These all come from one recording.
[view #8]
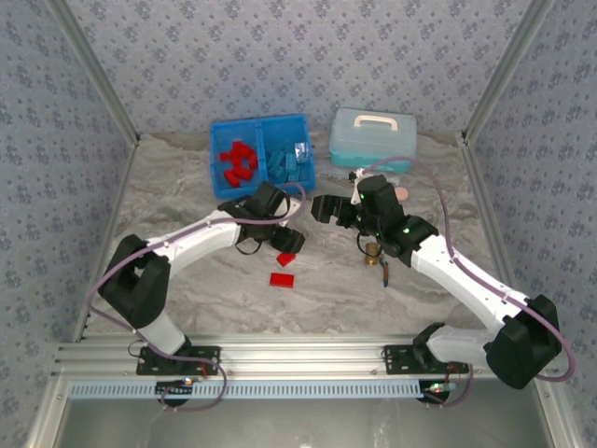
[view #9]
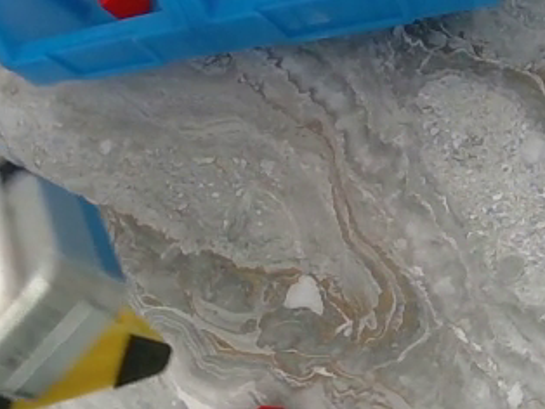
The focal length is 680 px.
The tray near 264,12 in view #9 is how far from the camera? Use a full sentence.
The picture puts the tray near 264,12 in view #9 at a depth of 0.34 meters.

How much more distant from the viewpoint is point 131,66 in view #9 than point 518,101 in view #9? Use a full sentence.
Along the depth axis, point 131,66 in view #9 lies beyond point 518,101 in view #9 by 0.10 meters.

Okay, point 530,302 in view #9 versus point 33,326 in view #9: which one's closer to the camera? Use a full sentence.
Between point 530,302 in view #9 and point 33,326 in view #9, the lens is nearest to point 33,326 in view #9.

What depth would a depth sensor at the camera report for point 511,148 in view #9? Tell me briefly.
Point 511,148 in view #9 sits 0.31 meters from the camera.

